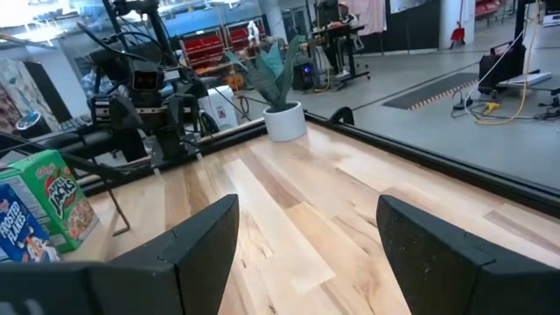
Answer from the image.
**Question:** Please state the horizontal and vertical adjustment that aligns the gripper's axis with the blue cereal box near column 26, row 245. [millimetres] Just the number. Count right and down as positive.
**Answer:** -254, 113

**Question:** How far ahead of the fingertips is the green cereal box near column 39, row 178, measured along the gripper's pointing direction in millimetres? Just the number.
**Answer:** 222

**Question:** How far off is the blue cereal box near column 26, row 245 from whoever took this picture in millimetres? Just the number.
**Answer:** 265

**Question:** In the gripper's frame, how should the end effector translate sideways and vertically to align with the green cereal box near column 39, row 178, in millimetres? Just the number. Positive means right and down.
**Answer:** -315, 89

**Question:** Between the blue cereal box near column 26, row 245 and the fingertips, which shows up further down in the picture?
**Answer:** the blue cereal box near column 26, row 245

